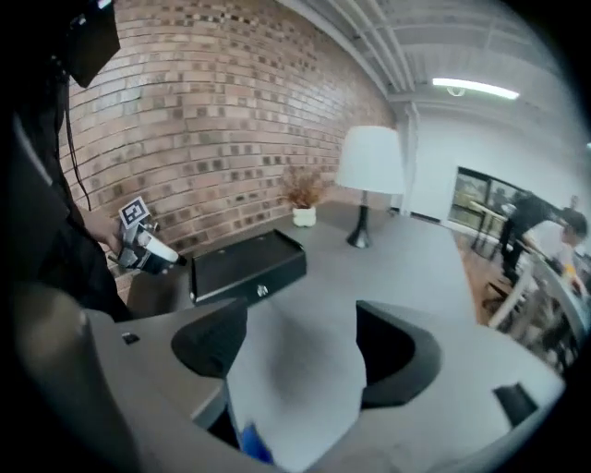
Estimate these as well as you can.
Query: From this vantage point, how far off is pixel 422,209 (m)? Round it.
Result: ~2.41 metres
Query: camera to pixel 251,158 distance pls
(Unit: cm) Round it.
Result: ~64 centimetres
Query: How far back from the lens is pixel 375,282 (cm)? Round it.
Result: ~31 centimetres
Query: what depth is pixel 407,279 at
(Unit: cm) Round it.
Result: ~30 centimetres
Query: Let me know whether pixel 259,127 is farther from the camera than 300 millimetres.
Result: Yes
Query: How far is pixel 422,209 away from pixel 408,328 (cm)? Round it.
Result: ~365 centimetres
